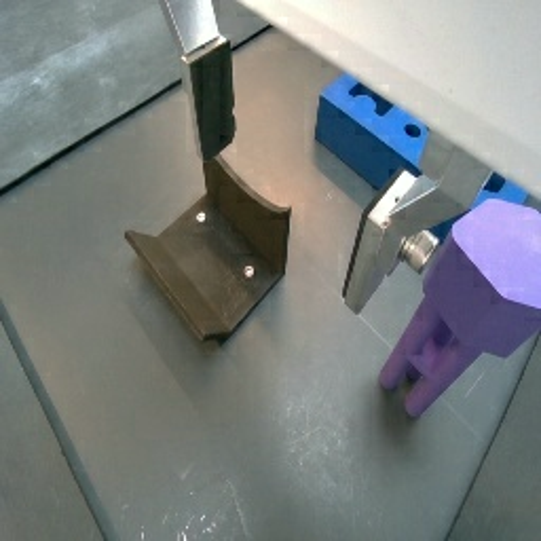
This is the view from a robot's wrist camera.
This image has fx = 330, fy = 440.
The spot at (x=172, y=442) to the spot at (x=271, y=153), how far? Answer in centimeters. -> 28.2 cm
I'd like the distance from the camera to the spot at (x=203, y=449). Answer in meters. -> 0.268 m
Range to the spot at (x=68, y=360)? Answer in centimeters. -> 29.9 cm
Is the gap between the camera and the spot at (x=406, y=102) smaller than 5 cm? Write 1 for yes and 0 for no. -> 0
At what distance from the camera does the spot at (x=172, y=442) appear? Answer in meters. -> 0.270 m
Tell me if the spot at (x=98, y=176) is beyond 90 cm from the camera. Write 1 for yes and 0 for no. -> 0
